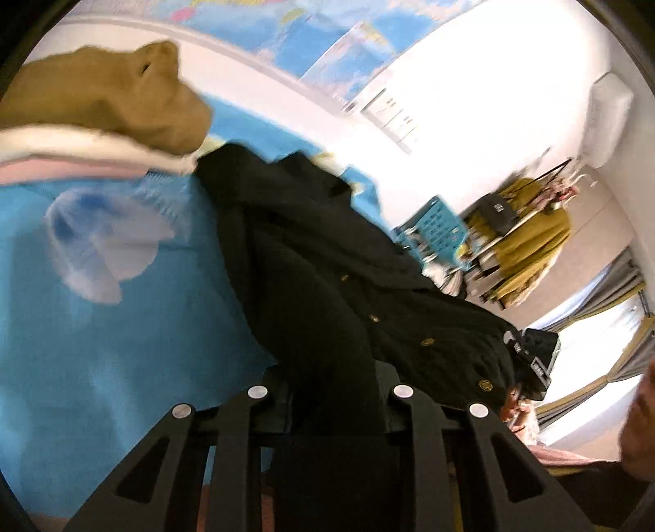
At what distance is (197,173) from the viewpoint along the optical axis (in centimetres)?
25.6

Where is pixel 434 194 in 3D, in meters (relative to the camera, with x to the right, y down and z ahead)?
(0.430, -0.350, 0.919)

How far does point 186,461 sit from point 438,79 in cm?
75.7

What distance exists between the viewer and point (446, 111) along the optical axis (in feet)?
1.805

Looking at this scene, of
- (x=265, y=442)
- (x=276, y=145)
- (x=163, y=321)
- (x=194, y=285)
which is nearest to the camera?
(x=265, y=442)

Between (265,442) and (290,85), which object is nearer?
(265,442)

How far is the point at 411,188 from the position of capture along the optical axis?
0.838 m

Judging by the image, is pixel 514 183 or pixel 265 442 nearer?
pixel 265 442

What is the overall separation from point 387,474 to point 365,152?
699 mm

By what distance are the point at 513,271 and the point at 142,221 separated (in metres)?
1.338

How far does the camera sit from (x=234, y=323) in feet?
0.662

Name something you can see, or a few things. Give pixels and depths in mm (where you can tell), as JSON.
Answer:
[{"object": "blue crate", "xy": [434, 221], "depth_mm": 951}, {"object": "blue flowered sheet", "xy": [102, 348]}]

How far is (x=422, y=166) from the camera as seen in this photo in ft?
2.458

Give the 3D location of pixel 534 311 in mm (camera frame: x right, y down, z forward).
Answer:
(1715, 255, 1579)

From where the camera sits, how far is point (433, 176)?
0.818 meters

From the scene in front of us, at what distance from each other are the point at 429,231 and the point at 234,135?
825mm

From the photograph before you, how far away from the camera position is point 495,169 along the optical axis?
0.898m

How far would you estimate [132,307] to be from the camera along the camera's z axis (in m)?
0.144
